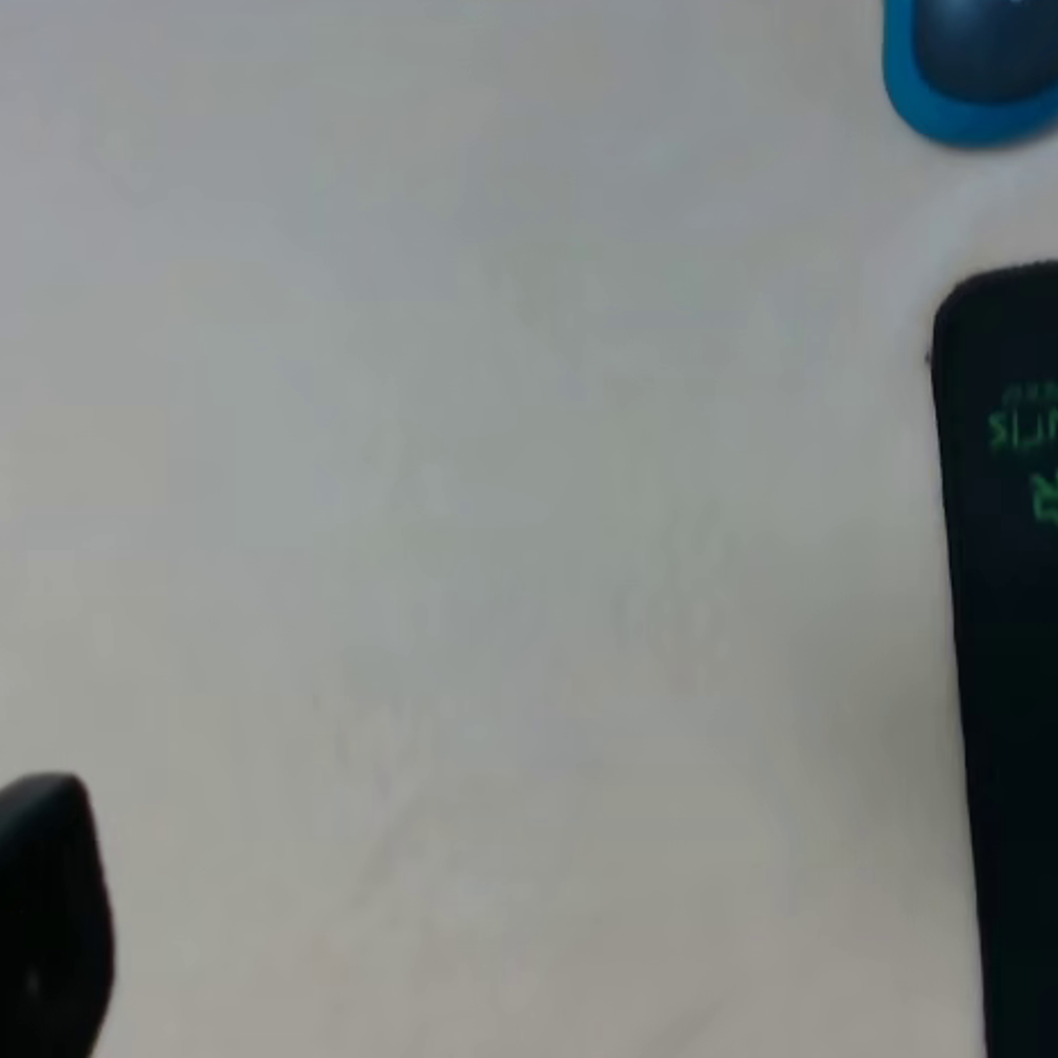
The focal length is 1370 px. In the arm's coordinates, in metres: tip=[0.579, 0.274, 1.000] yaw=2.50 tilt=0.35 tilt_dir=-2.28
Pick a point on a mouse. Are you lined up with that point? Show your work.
Mouse: pixel (993, 50)
Where the gripper would land: (604, 578)
Gap right in the image ≈ 0.096 m
Gap up in the image ≈ 0.130 m
Image right, in the arm's axes = (cos(yaw), sin(yaw)) = (cos(2.50), sin(2.50)) = (-0.801, 0.598)
Image up, in the arm's axes = (-sin(yaw), cos(yaw)) = (-0.598, -0.801)
Move = gap right × image right + gap up × image up = 0.096 × (-0.801, 0.598) + 0.130 × (-0.598, -0.801) = (-0.155, -0.047) m
New position = tip + move = (0.579, 0.274) + (-0.155, -0.047) = (0.424, 0.227) m
Distance to move = √((-0.155)² + (-0.047)²) = 0.162 m
Lined up (within 0.02 m)? 0.162 ≥ 0.02, so no
